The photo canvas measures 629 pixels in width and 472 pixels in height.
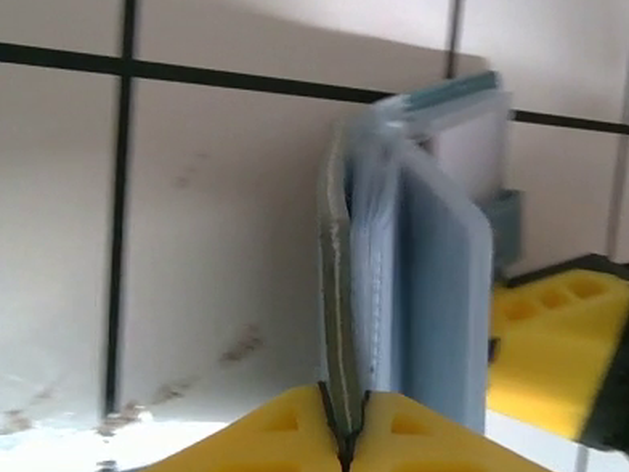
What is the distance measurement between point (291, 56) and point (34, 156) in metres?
0.07

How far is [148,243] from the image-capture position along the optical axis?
0.508 ft

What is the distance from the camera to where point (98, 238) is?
5.84 inches

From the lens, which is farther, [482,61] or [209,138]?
[482,61]

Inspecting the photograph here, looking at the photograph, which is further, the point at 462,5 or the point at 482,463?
the point at 462,5

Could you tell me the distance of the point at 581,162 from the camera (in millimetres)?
238

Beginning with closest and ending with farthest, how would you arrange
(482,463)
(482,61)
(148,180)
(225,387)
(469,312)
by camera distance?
(482,463), (469,312), (148,180), (225,387), (482,61)

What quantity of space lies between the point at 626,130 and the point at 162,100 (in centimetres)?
19.2

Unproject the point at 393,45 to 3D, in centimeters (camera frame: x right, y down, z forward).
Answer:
(2.3, -5.6, 18.2)

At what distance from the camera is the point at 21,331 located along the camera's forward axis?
0.471 ft

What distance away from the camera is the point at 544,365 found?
7.55 inches

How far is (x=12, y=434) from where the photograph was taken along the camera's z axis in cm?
14.7

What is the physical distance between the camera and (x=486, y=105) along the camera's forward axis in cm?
17.9

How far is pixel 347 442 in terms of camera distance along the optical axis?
76mm

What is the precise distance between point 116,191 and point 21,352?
4.1cm

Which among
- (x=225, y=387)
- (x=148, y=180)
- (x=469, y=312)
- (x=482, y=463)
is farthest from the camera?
(x=225, y=387)

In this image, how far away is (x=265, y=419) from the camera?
0.08 meters

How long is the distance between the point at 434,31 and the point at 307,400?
13.7cm

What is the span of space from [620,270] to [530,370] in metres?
0.05

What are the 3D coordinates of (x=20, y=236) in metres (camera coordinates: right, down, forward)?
(-0.064, 0.000, 0.139)

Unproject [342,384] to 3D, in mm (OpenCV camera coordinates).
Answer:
(4, 19, 84)

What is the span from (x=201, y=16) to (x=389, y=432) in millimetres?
111
